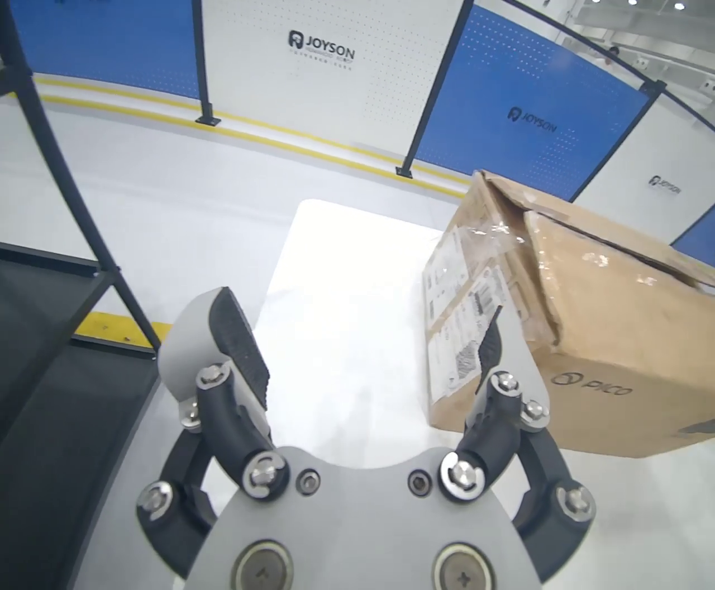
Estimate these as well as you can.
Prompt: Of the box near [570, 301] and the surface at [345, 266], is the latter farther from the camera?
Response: Yep

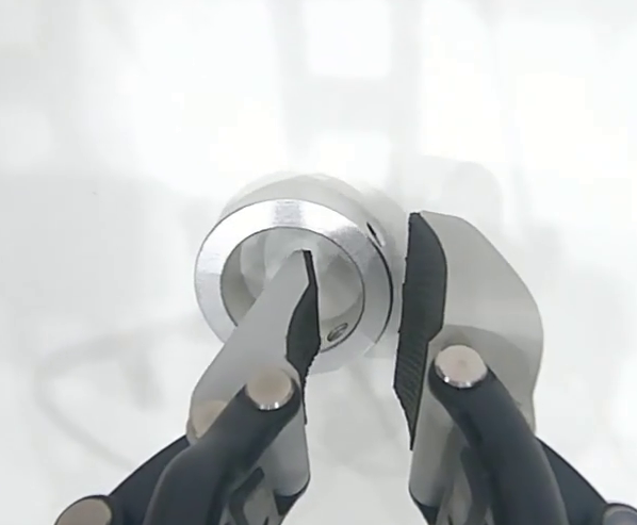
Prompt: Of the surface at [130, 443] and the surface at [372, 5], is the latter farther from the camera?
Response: Nope

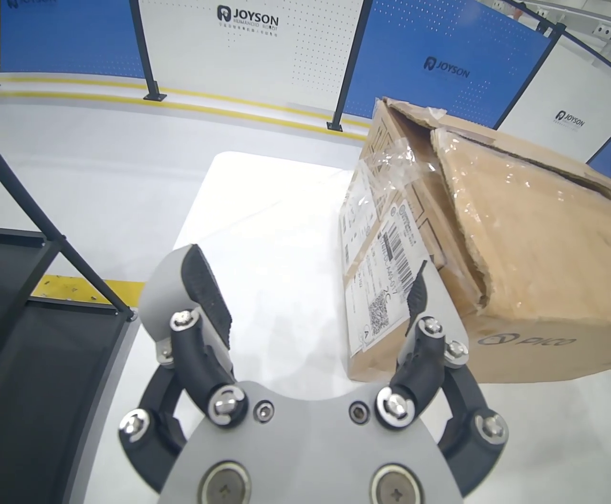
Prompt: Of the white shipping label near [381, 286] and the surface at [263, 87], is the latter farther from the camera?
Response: Yep

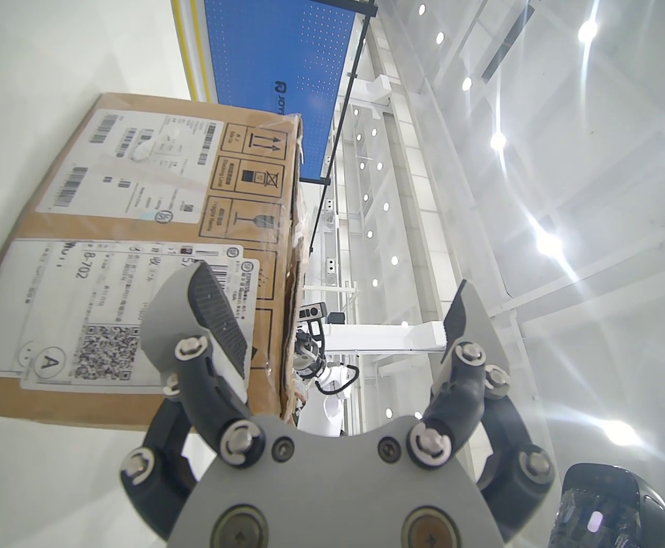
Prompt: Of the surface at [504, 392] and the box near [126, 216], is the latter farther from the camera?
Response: Yep

